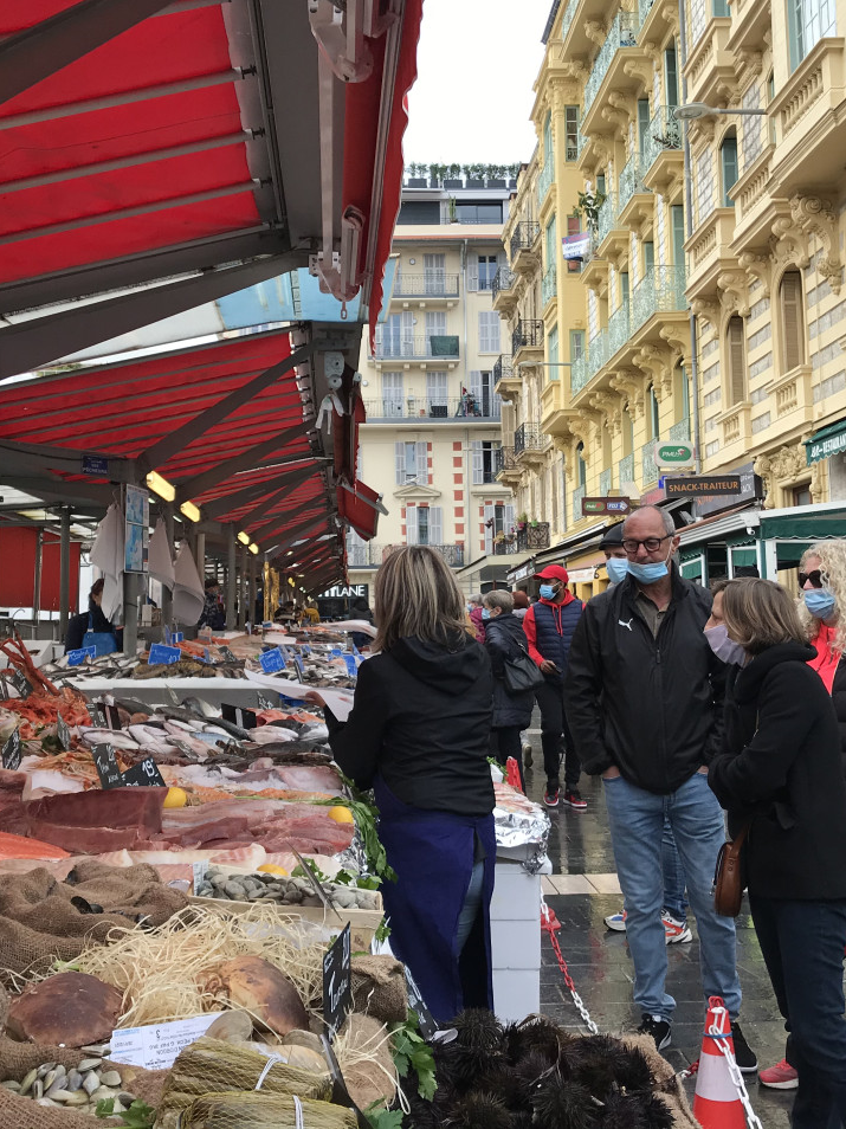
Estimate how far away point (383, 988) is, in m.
2.375
